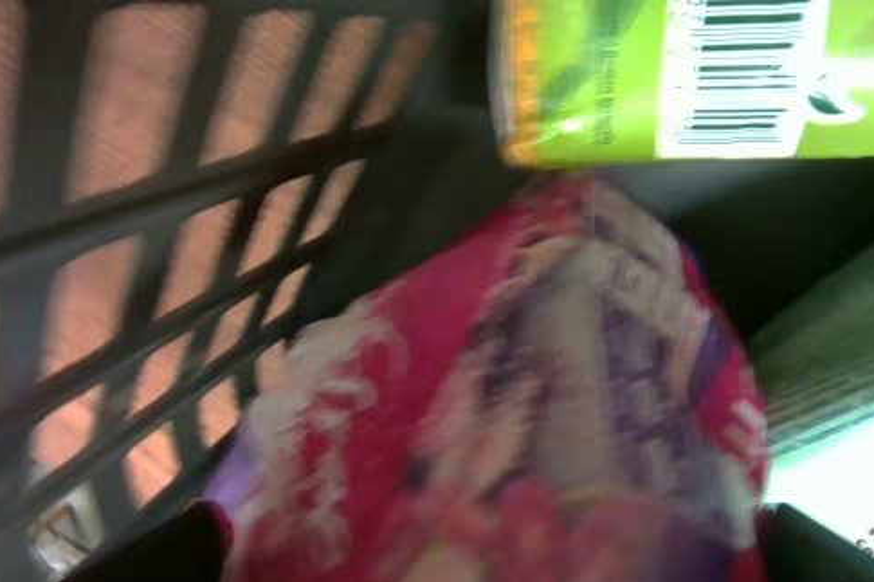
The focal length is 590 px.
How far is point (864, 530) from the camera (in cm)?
14.2
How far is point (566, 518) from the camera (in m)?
0.064
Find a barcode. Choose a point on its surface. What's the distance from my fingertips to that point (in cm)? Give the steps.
Where the fingertips would meet: at (476, 533), depth ≈ 9.5 cm
Barcode: at (745, 44), depth ≈ 8.2 cm
Forward = object depth - fingertip depth = 8.2 - 9.5 = -1.3 cm
Right of the fingertips ≈ 3.8 cm
Down from the fingertips ≈ -7.4 cm
Straight-line distance = sqrt(forward^2 + right^2 + down^2) = sqrt((-1.3)^2 + 3.8^2 + (-7.4)^2) = 8.4 cm
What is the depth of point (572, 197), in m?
0.100
